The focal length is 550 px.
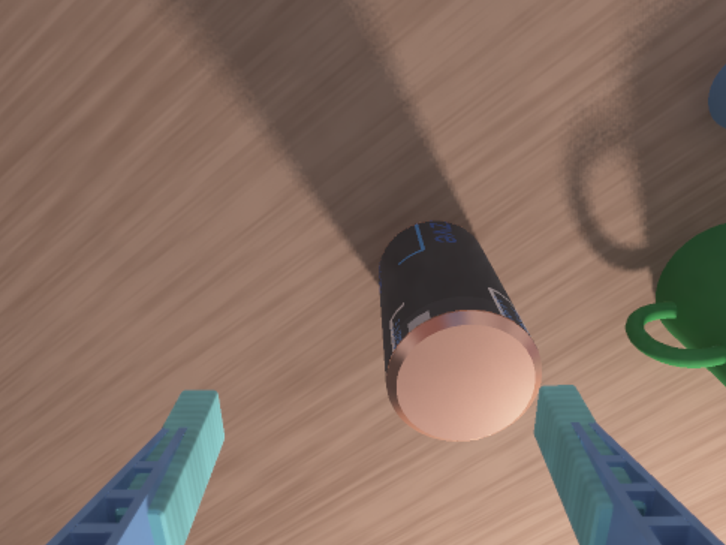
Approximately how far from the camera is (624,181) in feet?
1.04

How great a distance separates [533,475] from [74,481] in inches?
13.41

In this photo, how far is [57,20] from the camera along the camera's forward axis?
28.3 centimetres

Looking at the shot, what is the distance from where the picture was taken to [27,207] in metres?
0.32

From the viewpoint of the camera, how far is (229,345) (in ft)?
1.18

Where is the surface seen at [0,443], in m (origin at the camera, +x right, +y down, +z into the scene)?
(-0.256, 0.122, 0.391)

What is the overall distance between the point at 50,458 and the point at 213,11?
326mm

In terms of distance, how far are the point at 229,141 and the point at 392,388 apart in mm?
168

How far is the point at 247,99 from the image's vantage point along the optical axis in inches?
11.73

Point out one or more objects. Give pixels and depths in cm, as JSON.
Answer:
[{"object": "can", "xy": [452, 336], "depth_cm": 21.7}]

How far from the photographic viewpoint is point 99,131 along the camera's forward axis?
30.5cm

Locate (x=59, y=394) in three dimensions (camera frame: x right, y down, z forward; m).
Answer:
(-0.206, 0.083, 0.374)

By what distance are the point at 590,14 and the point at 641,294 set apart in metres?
0.17

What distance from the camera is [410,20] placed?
28.2cm

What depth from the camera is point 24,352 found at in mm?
361
